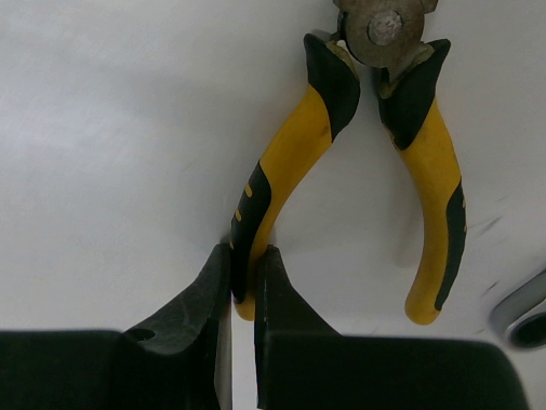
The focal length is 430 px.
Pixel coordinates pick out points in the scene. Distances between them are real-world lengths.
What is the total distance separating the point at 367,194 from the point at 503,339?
108 millimetres

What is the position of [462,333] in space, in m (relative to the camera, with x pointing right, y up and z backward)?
(0.087, -0.059, -0.196)

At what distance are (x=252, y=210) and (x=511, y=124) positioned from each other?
0.084m

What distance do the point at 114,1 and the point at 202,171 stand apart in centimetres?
5.1

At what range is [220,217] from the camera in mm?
139

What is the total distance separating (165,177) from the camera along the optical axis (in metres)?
0.127

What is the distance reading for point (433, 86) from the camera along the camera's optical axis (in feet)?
0.336

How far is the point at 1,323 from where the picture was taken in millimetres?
157

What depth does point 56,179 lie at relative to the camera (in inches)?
4.85

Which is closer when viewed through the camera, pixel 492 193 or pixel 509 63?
pixel 509 63

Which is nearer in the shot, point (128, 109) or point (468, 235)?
point (128, 109)

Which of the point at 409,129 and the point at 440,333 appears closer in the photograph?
the point at 409,129

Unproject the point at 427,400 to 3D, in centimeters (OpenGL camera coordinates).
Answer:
(1.1, -1.4, -3.1)

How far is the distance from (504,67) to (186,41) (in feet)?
0.287

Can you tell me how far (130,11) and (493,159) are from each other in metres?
0.117

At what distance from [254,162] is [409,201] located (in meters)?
0.055

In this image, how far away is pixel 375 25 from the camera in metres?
0.093

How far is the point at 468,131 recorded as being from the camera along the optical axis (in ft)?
0.428

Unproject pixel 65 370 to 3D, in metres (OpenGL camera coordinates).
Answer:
(-0.016, -0.012, -0.031)

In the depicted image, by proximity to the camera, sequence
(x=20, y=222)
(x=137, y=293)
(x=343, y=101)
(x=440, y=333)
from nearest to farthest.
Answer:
(x=343, y=101), (x=20, y=222), (x=137, y=293), (x=440, y=333)

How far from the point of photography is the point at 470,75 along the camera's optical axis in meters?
0.119

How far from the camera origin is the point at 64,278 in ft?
0.482

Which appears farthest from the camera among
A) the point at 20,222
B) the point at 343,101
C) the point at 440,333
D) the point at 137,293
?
the point at 440,333
